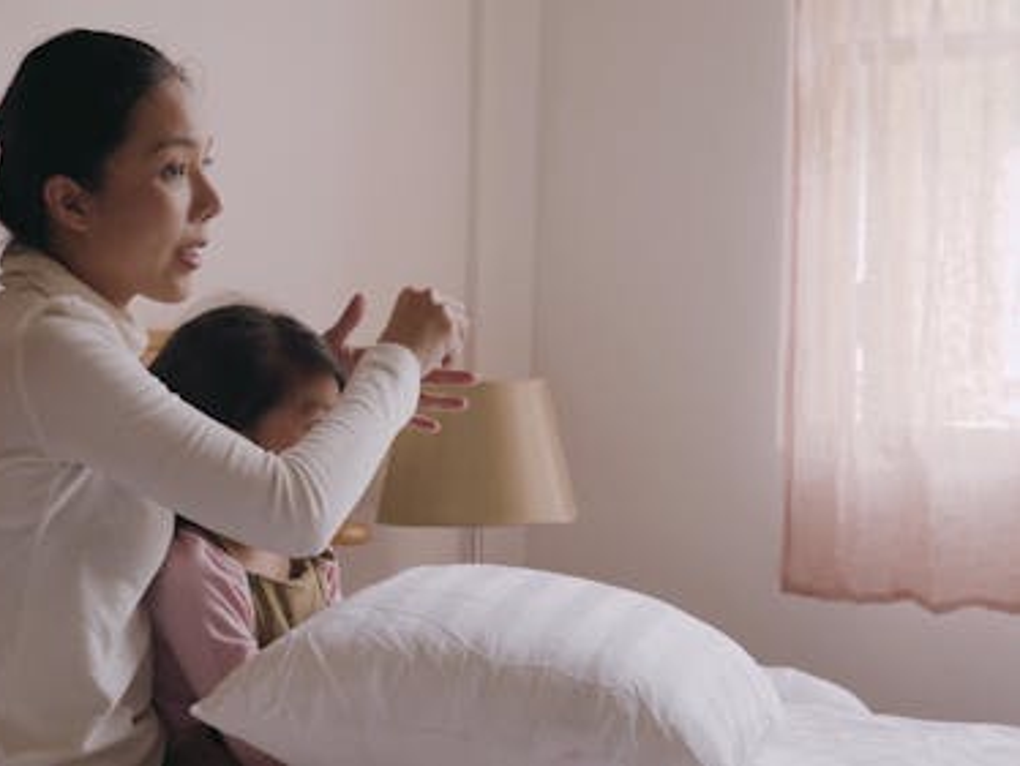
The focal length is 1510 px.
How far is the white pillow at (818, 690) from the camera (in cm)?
188.1
